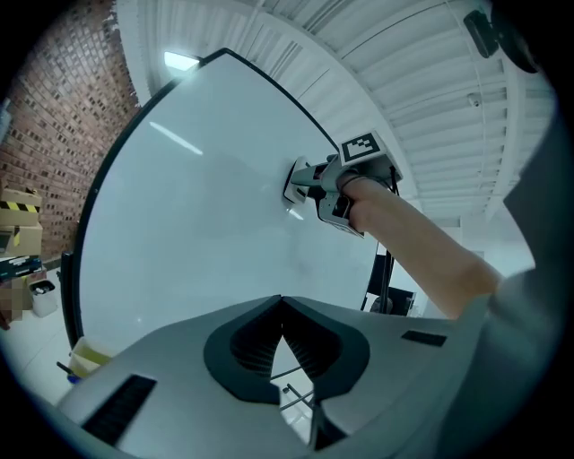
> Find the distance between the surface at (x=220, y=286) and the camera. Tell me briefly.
24.4 cm, roughly.
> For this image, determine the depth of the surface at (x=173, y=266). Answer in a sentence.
I'd say 19.2 cm.
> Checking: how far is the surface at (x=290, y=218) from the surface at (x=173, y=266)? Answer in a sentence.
The distance is about 27.2 cm.
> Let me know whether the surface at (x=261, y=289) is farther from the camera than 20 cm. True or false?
true
